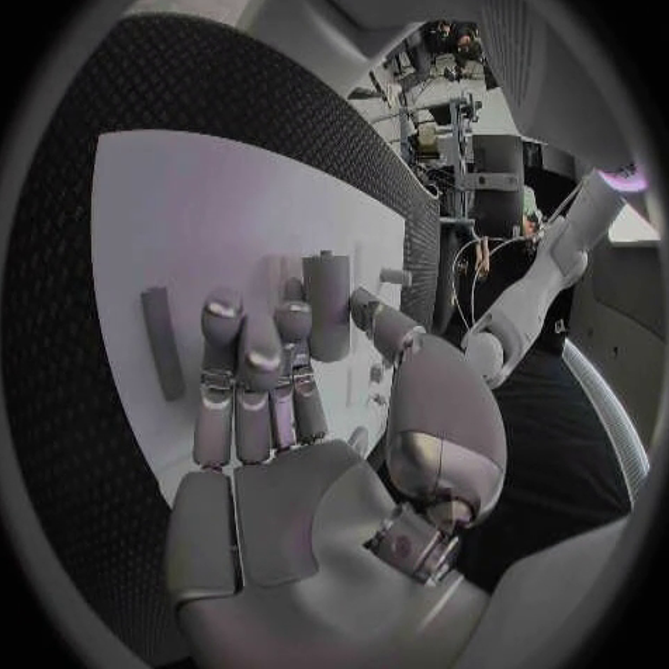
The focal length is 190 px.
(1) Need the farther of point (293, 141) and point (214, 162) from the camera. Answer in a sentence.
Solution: Between point (293, 141) and point (214, 162), the one lying at greater depth is point (293, 141).
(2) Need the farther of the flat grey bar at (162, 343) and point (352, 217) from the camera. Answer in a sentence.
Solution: Between the flat grey bar at (162, 343) and point (352, 217), the one lying at greater depth is point (352, 217).
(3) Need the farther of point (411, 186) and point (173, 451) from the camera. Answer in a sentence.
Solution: Between point (411, 186) and point (173, 451), the one lying at greater depth is point (411, 186).
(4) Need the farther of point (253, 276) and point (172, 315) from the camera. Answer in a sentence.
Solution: Between point (253, 276) and point (172, 315), the one lying at greater depth is point (253, 276).
